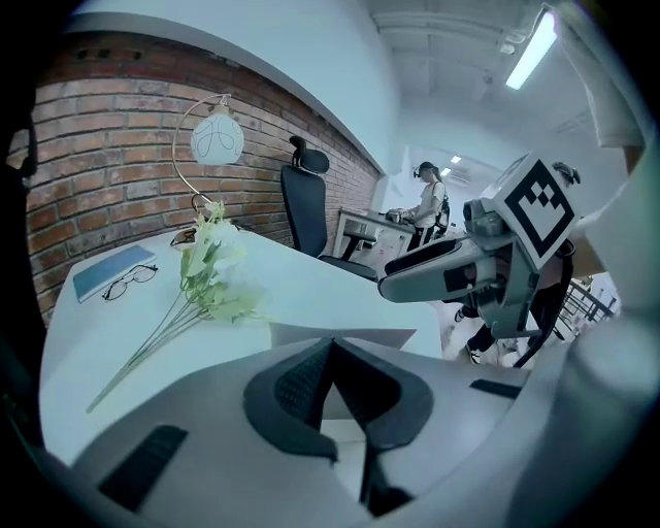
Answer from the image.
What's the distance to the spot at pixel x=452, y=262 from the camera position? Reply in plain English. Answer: Around 108 millimetres.
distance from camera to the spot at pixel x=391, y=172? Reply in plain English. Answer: Around 2380 millimetres.
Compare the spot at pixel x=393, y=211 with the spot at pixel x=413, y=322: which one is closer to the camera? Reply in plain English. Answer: The spot at pixel x=413, y=322 is closer to the camera.
